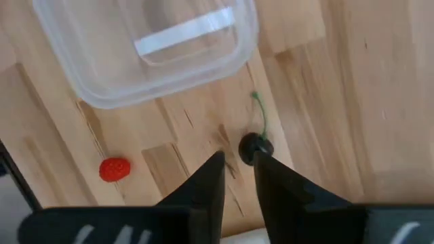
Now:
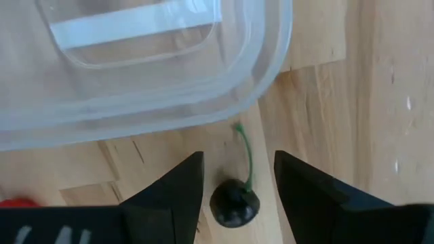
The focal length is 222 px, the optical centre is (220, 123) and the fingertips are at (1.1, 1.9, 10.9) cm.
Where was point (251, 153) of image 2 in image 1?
[264, 112]
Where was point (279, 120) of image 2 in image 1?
[283, 86]
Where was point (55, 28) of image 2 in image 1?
[137, 43]
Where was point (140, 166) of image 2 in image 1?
[190, 130]
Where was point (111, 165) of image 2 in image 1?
[171, 128]
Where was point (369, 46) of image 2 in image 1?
[342, 24]
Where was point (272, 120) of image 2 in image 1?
[278, 86]
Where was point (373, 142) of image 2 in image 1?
[359, 96]
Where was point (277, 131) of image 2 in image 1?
[282, 94]
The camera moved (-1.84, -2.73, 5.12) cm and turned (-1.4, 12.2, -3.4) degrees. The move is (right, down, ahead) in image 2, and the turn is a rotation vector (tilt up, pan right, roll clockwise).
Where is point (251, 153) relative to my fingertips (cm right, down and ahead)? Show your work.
In image 1: (264, 112)
Lens distortion: small
Corrected for the turn = (264, 112) rotated by (1.4, -12.2, 3.4) degrees = (217, 108)
Shift in y = 108 - 153 = -45 px
Pixels from centre = 108 - 123 = -15 px
Depth = (focal length · move down - pixels from centre · move ahead) / shift = (222 · (-2.73) - (-15) · 5.12) / (-45) = (-606.06 - (-76.8)) / (-45) = -529.26 / (-45) = 11.8 cm
Right of the camera = (x - centre x) · depth / focal length = (251 - 220) · 11.8 / 222 = 1.6 cm
Down from the camera = (y - centre y) · depth / focal length = (153 - 123) · 11.8 / 222 = 1.6 cm
Offset = (right, down, depth) - fingertips = (1.6, 1.6, 11.8) - (1.1, 1.9, 10.9) = (0.5, -0.3, 0.9) cm
Between the fingers? maybe
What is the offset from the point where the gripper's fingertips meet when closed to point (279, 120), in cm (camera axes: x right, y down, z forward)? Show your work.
In image 1: (283, 86)
Lens distortion: small
Corrected for the turn = (283, 86) rotated by (1.4, -12.2, 3.4) degrees = (236, 84)
Shift in x = 236 - 279 = -43 px
Pixels from centre = 236 - 220 = 16 px
Depth = (focal length · move right - pixels from centre · move ahead) / shift = (222 · (-1.84) - 16 · 5.12) / (-43) = (-408.48 - 81.92) / (-43) = -490.4 / (-43) = 11.4 cm
Right of the camera = (x - centre x) · depth / focal length = (279 - 220) · 11.4 / 222 = 3.0 cm
Down from the camera = (y - centre y) · depth / focal length = (120 - 123) · 11.4 / 222 = -0.2 cm
Offset = (right, down, depth) - fingertips = (3.0, -0.2, 11.4) - (1.1, 1.9, 10.9) = (1.9, -2.1, 0.5) cm
Between the fingers? maybe
